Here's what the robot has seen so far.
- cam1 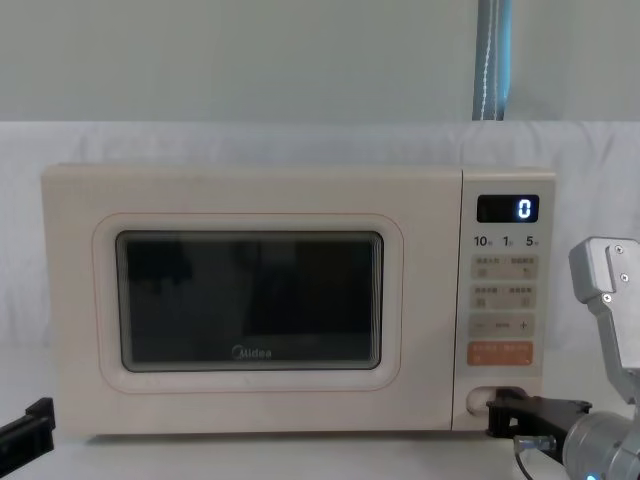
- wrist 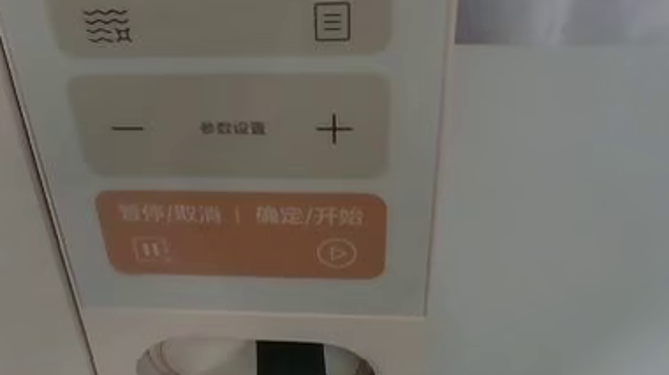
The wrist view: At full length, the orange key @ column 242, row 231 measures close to 5.9 cm.
